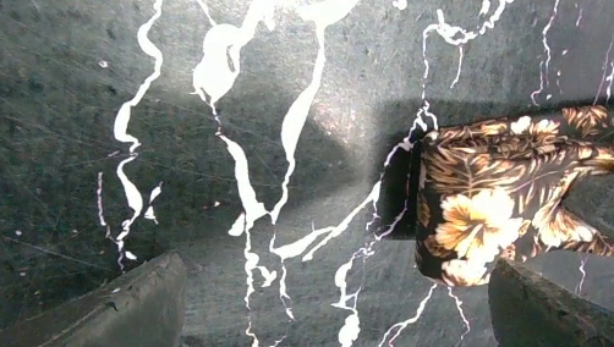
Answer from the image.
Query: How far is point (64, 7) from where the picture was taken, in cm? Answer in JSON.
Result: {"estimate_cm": 13}
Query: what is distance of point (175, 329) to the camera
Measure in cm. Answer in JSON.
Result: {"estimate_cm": 14}
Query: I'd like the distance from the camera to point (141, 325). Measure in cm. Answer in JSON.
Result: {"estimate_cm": 12}
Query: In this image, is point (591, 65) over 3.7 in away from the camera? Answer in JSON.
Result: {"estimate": true}
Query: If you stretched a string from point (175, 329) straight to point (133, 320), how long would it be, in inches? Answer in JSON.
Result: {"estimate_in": 1}
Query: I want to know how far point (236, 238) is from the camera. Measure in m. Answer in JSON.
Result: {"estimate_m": 0.17}
